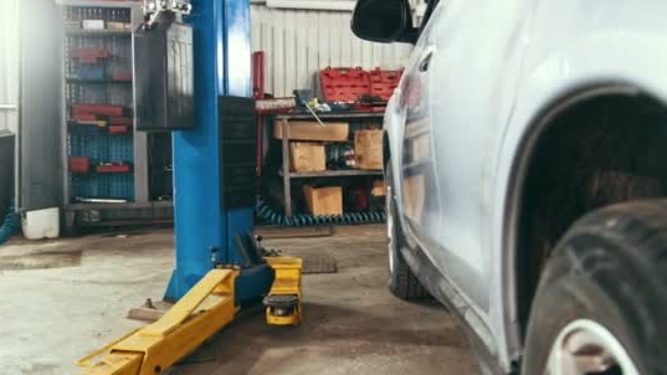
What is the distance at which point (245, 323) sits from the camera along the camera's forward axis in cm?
321

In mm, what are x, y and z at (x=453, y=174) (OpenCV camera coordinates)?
(290, -31, 1599)

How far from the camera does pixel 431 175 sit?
6.13 feet

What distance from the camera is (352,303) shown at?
11.8ft

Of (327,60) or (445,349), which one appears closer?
(445,349)

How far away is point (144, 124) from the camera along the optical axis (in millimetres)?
3036

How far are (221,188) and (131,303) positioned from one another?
0.95 meters

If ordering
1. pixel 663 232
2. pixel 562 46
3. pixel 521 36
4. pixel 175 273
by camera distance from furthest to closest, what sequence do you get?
pixel 175 273 → pixel 521 36 → pixel 562 46 → pixel 663 232

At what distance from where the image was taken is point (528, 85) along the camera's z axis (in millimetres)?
1110

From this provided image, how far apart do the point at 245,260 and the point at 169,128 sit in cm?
76

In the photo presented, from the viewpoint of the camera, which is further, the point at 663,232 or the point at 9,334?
the point at 9,334

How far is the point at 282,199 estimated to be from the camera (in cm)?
735

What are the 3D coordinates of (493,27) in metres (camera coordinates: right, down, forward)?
(0.33, -0.33, 1.38)

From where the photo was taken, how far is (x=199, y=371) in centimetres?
258

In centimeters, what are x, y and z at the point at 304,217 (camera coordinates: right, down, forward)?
(-30, 32, 697)

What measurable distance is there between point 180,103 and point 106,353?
1177 millimetres

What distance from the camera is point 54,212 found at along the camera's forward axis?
6.55m

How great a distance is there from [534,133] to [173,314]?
6.05 feet

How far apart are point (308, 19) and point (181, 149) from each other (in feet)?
17.3

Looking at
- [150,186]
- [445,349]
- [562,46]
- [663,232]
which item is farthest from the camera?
[150,186]

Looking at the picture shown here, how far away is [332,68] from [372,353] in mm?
5512

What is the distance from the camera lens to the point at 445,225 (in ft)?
5.79

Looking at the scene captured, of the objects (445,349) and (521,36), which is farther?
(445,349)
